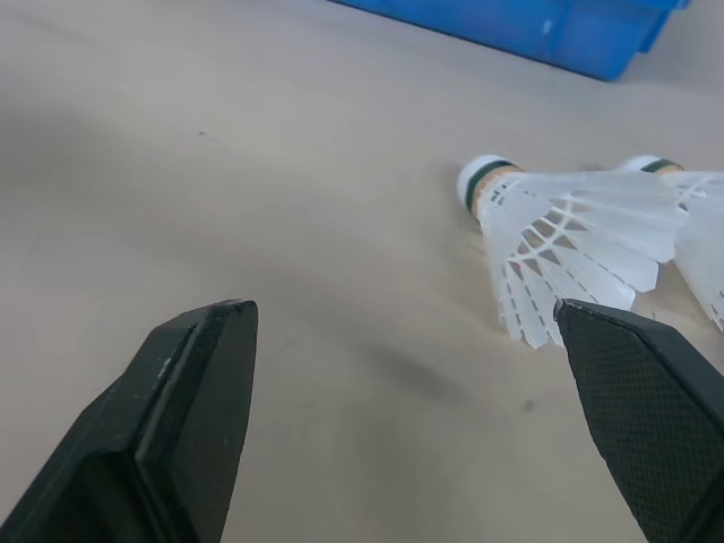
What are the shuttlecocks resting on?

They are resting on a plain, light-coloured surface.

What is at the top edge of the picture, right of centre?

It is part of a blue object that looks like a plastic bin or tray.

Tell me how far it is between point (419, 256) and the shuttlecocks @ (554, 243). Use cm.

5.0

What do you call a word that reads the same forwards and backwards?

It is called a palindrome.

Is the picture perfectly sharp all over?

No, it looks somewhat soft, and the blue object at the top is blurry.

